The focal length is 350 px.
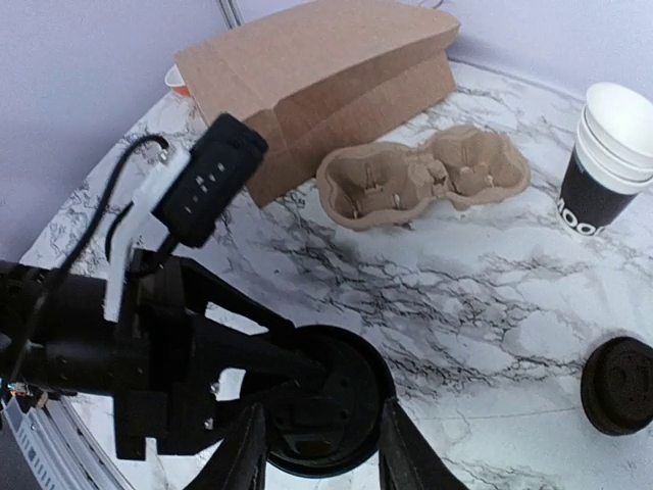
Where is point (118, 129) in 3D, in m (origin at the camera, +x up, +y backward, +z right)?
(0.228, -0.610, -0.403)

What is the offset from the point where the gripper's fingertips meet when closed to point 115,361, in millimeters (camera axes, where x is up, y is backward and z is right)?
(11, -8, -70)

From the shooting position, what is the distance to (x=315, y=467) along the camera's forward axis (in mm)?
152

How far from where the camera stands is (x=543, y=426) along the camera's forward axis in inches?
8.83

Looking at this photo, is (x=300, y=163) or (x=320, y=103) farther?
(x=300, y=163)

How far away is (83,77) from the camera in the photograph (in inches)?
19.65

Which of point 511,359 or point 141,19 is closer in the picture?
point 511,359

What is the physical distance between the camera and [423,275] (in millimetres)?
321

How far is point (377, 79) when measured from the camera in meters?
0.364

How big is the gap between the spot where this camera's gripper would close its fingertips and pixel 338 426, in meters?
0.076

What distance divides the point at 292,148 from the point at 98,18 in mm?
498

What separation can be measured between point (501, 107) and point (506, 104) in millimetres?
12

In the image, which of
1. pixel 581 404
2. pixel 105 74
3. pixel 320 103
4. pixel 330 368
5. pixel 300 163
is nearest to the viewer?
pixel 330 368

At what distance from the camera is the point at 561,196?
293 millimetres

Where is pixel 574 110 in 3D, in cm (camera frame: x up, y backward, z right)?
(18.8, -38.6, 36.7)

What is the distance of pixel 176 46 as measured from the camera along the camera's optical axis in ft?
2.090

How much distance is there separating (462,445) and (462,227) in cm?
20.8

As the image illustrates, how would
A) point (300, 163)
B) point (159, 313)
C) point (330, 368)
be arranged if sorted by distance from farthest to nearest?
point (300, 163) → point (330, 368) → point (159, 313)

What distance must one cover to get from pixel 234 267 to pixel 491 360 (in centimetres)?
27.0

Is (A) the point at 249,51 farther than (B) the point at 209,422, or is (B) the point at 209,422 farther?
(A) the point at 249,51

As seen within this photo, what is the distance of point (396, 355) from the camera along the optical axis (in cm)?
28.8

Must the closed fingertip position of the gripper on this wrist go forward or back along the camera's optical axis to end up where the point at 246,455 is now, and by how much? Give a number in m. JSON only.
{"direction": "back", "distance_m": 0.021}

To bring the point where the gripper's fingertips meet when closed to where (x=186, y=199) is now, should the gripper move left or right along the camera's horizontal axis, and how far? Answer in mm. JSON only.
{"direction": "left", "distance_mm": 51}

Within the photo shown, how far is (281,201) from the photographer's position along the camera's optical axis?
15.85 inches

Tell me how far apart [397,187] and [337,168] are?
0.068 meters

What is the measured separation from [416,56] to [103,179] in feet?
1.707

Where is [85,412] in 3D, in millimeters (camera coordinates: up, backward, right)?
(-196, -311, -268)
